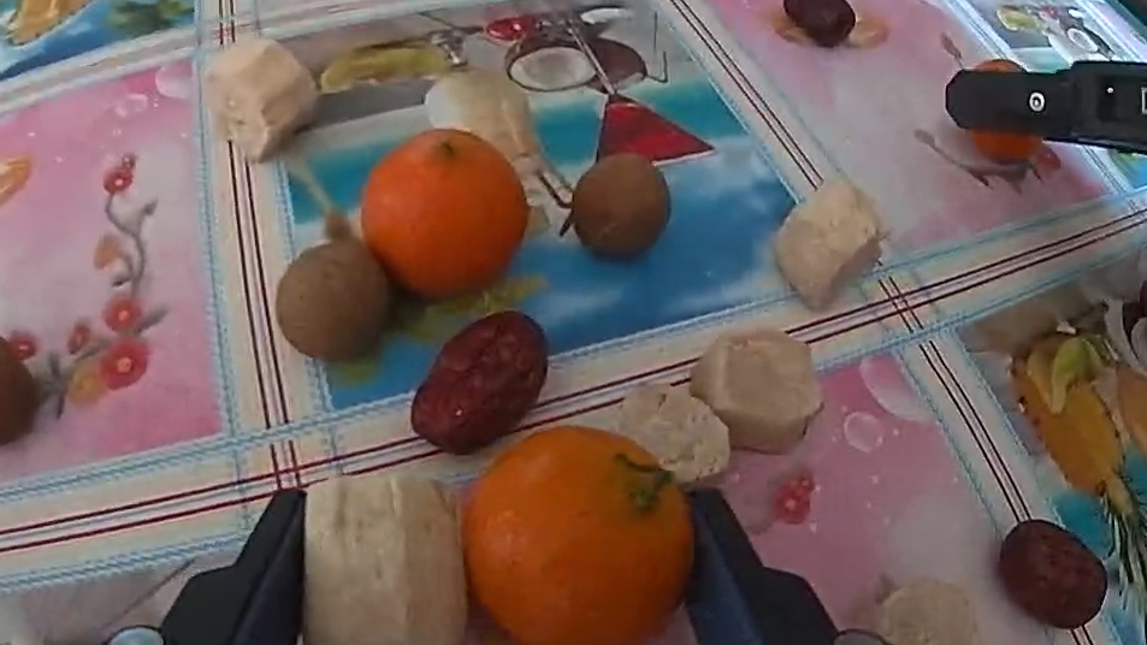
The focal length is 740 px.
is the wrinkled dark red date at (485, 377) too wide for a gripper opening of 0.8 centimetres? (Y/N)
Y

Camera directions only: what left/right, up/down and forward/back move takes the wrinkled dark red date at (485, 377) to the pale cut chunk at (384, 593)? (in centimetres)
1.4 centimetres left; 2.8 centimetres down; 3.3 centimetres back

